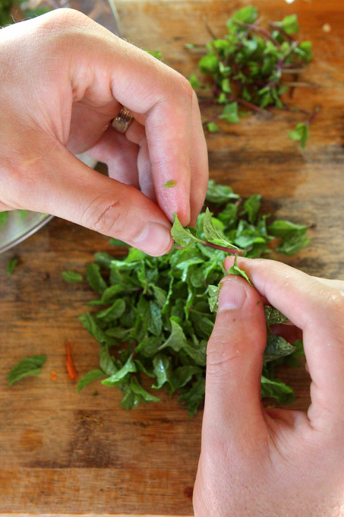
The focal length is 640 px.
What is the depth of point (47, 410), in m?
0.344
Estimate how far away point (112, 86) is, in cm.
28.8
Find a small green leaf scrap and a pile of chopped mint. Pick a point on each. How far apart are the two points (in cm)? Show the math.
Small green leaf scrap: at (26, 368), depth ≈ 35.0 cm
Pile of chopped mint: at (180, 303), depth ≈ 32.9 cm
Difference in the image plane ≈ 9.2 cm
Depth difference = 35.0 - 32.9 = 2.1 cm
Straight-line distance = sqrt(difference in the image plane^2 + depth difference^2) = sqrt(9.2^2 + 2.1^2) = 9.4 cm
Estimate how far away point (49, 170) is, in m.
0.265
